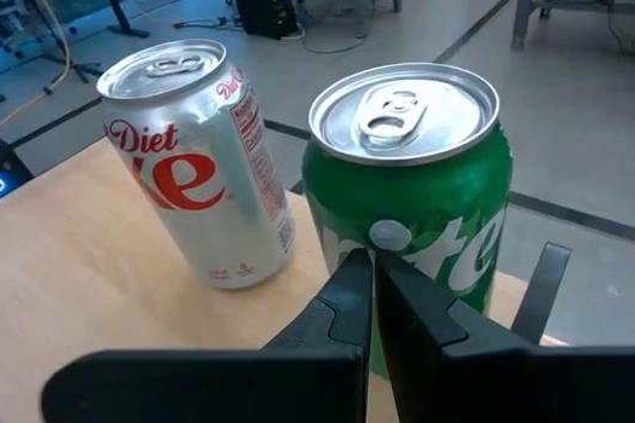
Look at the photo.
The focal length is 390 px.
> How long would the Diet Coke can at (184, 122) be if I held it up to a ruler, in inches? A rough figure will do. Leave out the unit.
5
